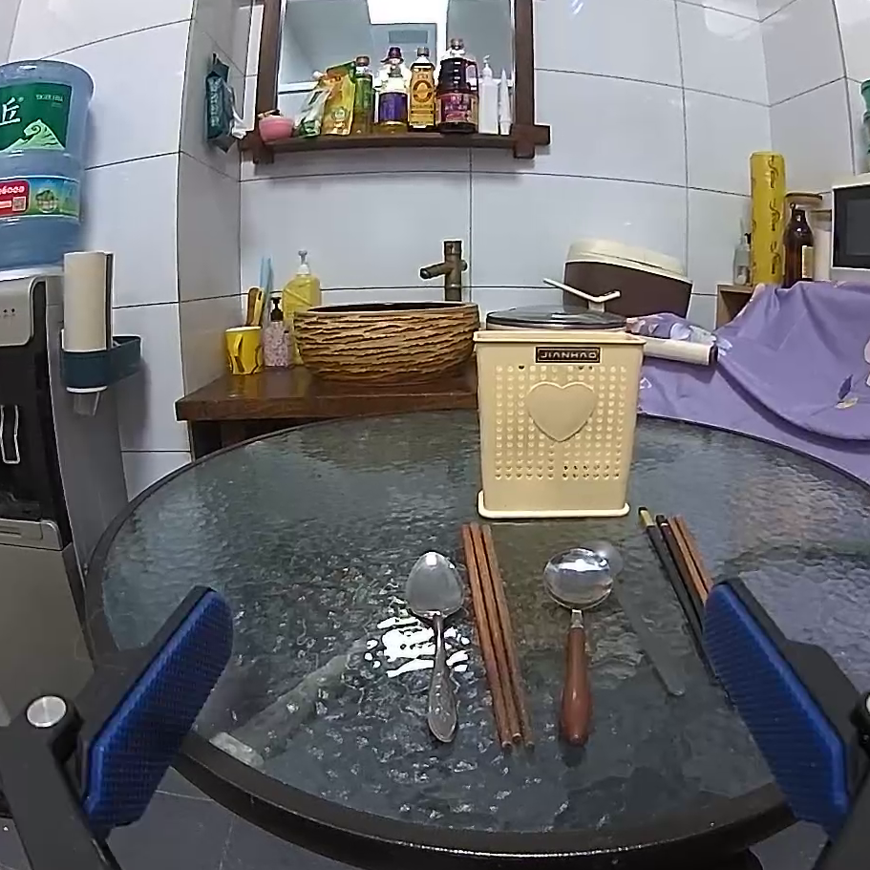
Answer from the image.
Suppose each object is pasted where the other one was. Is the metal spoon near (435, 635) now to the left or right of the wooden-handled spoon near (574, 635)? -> right
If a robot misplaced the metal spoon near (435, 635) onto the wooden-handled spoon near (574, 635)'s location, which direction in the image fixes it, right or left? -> left
